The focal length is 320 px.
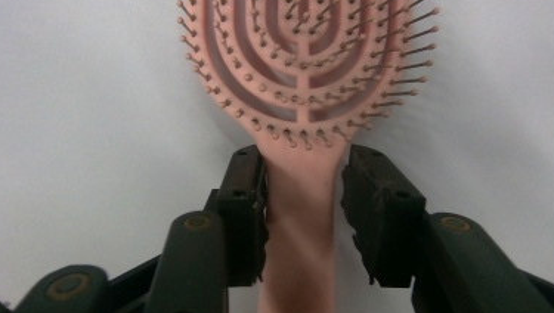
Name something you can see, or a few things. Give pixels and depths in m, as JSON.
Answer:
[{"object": "pink hairbrush", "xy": [305, 65], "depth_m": 0.082}]

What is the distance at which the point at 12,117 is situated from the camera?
110 mm

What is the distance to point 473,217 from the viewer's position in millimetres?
125

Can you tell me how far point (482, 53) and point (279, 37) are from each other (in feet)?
0.259

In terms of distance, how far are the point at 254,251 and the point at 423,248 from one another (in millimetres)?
37

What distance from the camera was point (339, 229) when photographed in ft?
0.367

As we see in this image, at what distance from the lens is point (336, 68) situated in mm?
84

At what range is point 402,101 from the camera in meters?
0.115

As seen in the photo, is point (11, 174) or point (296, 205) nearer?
point (296, 205)

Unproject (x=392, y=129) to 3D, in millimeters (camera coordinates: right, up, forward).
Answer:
(42, 10, 117)

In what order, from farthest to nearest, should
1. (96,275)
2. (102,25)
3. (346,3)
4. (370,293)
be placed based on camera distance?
(370,293) > (102,25) > (346,3) > (96,275)

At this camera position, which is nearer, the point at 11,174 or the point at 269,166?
the point at 269,166

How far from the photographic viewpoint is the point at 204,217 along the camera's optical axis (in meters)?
0.069

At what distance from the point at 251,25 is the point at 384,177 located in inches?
1.99

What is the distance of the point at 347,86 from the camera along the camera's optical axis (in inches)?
3.28

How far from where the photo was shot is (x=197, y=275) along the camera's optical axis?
5.4cm

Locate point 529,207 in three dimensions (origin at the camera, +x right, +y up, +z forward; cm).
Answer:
(9.9, -2.0, 12.6)
